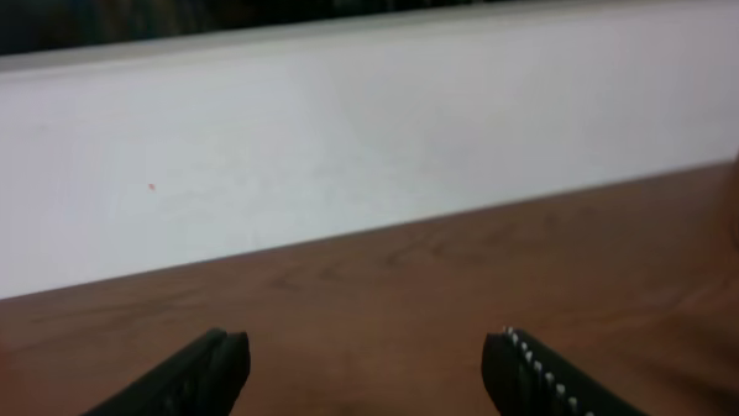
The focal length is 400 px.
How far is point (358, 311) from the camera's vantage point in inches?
24.53

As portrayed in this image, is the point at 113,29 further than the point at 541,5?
No

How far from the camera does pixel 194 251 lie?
0.74 metres

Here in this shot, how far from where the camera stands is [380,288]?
0.67 m

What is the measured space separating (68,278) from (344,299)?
50.1cm

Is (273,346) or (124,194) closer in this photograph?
(273,346)

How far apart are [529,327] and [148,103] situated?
652mm

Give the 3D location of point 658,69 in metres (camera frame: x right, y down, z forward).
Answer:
(0.563, -0.270, 0.778)

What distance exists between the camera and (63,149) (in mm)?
601

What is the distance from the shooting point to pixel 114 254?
70.4cm

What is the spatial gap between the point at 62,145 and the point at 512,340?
721 millimetres

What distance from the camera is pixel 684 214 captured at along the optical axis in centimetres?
78.2

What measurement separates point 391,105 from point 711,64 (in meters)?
0.67

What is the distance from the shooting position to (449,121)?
0.73m

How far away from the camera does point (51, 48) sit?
0.57 metres

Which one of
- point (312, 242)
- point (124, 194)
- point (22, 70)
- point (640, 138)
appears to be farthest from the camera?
point (640, 138)

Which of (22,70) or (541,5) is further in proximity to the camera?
(541,5)

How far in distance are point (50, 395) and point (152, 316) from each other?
156 millimetres

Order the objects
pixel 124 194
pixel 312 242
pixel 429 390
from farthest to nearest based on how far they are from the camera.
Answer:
1. pixel 312 242
2. pixel 124 194
3. pixel 429 390

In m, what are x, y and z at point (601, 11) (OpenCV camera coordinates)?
(0.401, -0.340, 0.691)

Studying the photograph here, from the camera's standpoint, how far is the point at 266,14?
61.1 centimetres

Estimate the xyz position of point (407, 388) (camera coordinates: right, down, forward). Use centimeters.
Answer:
(4.8, 23.0, 50.9)

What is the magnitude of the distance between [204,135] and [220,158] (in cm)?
4.6
